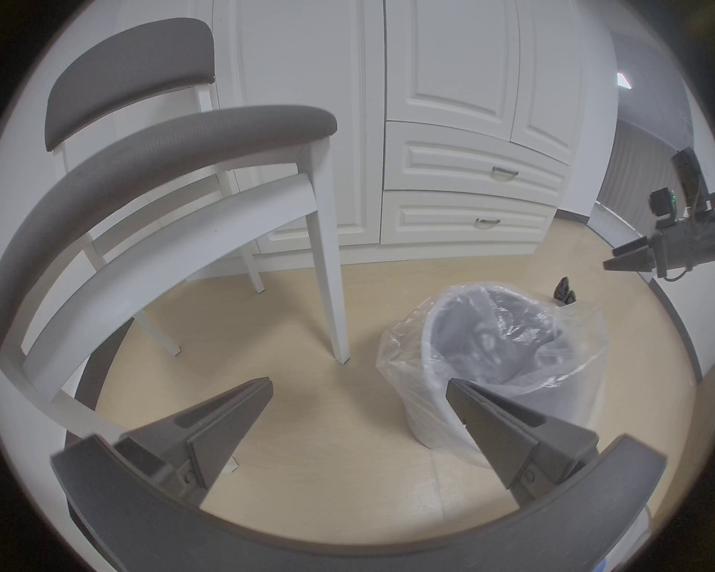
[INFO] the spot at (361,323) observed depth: 506 mm
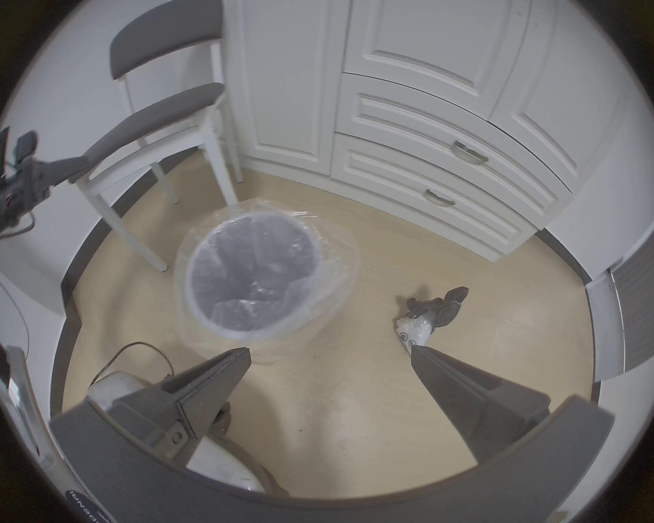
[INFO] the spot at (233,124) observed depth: 571 mm
